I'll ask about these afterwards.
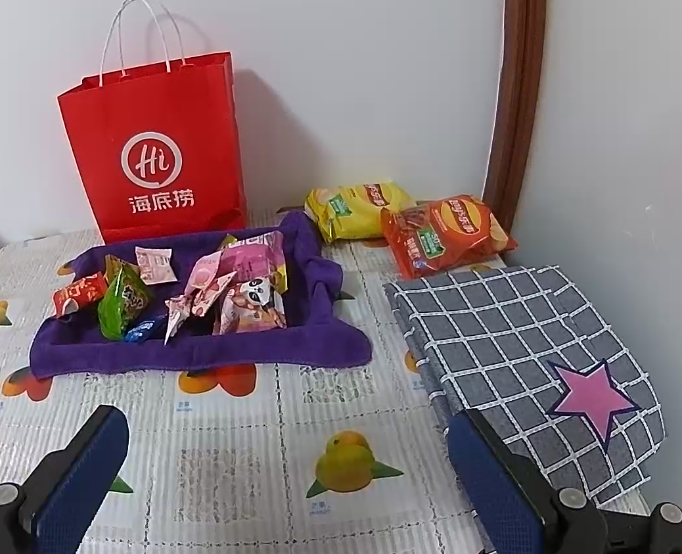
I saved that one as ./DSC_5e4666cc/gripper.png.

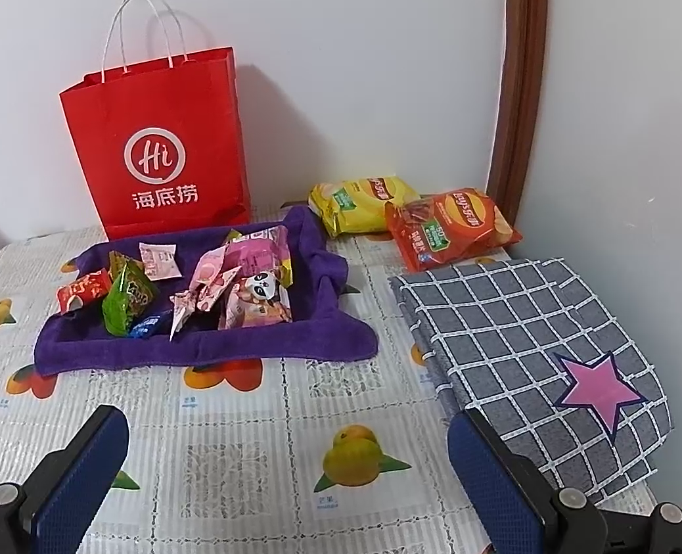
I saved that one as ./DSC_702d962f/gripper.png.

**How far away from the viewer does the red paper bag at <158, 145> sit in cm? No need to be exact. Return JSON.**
{"answer_cm": 47}

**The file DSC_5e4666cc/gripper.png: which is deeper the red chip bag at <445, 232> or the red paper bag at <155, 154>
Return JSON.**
{"answer": "red chip bag"}

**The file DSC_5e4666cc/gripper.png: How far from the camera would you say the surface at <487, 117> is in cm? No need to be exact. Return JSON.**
{"answer_cm": 67}

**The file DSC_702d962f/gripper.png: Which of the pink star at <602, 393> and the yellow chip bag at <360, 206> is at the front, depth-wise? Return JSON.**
{"answer": "pink star"}

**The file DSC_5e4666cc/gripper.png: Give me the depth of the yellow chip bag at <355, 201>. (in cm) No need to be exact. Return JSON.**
{"answer_cm": 61}

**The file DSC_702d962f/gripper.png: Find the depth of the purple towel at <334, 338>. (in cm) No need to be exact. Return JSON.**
{"answer_cm": 41}

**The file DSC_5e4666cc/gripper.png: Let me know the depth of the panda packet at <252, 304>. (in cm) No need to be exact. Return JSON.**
{"answer_cm": 43}

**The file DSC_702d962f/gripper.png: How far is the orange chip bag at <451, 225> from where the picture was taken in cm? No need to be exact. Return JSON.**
{"answer_cm": 55}

